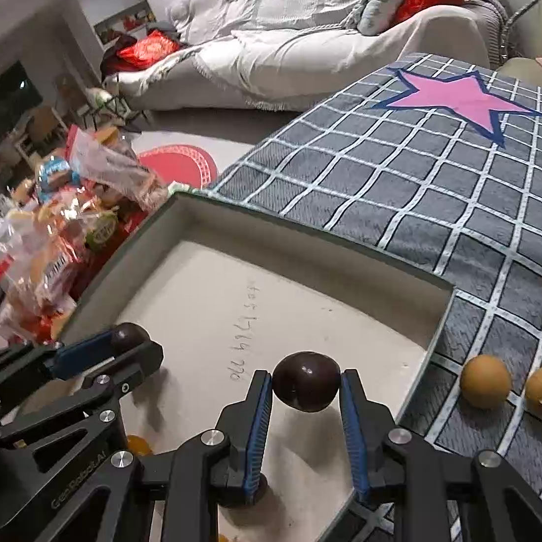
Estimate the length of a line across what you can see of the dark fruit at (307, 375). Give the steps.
True span ≈ 2.4 cm
Opposite edges: (296, 408), (315, 352)
Apparent span = √((315 − 296)² + (408 − 352)²) = 59 px
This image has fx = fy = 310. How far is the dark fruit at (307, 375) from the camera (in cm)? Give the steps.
Distance from the camera = focal length × true span / apparent span = 310 × 2.4 / 59 = 12.6 cm
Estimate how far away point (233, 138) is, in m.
1.39
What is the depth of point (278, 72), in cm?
92.5
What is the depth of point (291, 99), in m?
1.02
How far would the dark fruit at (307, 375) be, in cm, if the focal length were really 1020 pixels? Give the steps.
Distance from the camera = focal length × true span / apparent span = 1020 × 2.4 / 59 = 41.5 cm
